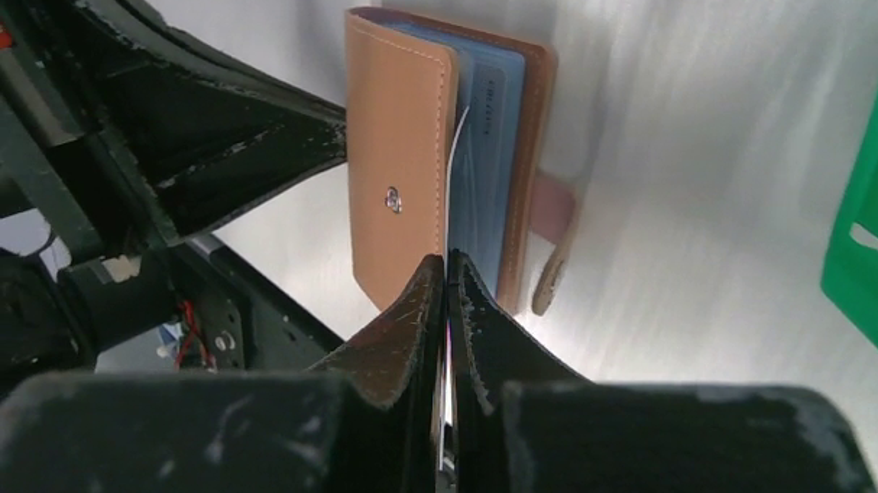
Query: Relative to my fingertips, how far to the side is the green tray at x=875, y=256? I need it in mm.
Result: right by 78
